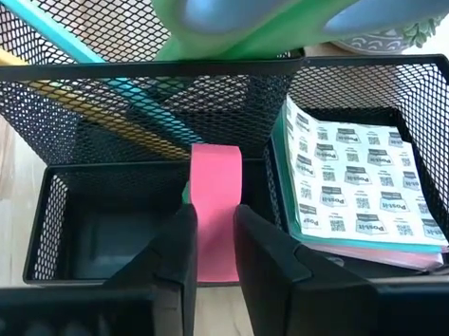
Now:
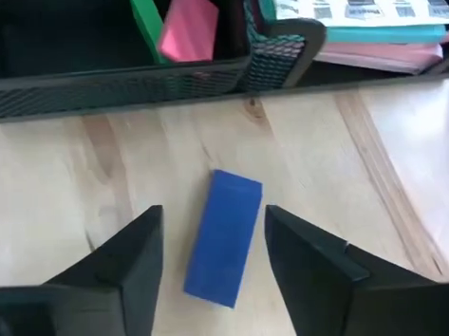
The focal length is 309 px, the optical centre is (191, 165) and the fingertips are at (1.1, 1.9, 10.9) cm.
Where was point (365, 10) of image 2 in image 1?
[372, 226]
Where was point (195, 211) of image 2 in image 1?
out of view
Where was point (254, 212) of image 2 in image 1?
out of view
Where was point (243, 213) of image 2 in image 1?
out of view
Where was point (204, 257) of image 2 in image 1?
out of view
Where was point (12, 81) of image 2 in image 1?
[77, 281]
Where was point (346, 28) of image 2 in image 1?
[358, 240]
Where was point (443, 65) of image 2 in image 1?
[448, 270]
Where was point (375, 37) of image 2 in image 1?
[382, 248]
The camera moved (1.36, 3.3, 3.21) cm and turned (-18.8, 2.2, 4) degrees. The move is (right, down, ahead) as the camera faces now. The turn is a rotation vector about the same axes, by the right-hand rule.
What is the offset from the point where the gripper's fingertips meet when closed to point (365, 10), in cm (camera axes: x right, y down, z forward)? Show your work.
Match in image 1: (372, 226)
Lens distortion: small
Without the rotation = (372, 226) rotated by (18.8, -2.2, -4) degrees = (356, 111)
Disparity in y = 111 - 10 = 101 px
Pixels from centre = 111 - 165 = -54 px
Depth = (focal length * move down - pixels from centre * move ahead) / disparity = (309 * 3.3 - (-54) * 3.21) / 101 = (1019.7 - (-173.34)) / 101 = 1193.04 / 101 = 11.8 cm
Right of the camera ~ 6.8 cm
Down from the camera ~ -6.0 cm
Offset = (right, down, depth) - fingertips = (6.8, -6.0, 11.8) - (1.1, 1.9, 10.9) = (5.7, -7.9, 0.9) cm
If I closed now, would that point be between the fingertips? no
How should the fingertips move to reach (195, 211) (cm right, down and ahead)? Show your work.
Match in image 1: out of view, so can't triangulate
Estimated depth ~ 12.5 cm
Right of the camera = (x - centre x) * depth / focal length = (195 - 191) * 12.5 / 309 = 0.2 cm
Down from the camera = (y - centre y) * depth / focal length = (211 - 165) * 12.5 / 309 = 1.9 cm
Offset = (right, down, depth) - fingertips = (0.2, 1.9, 12.5) - (1.1, 1.9, 10.9) = (-0.9, 0.0, 1.6) cm
If I closed now, would that point be between the fingertips? maybe
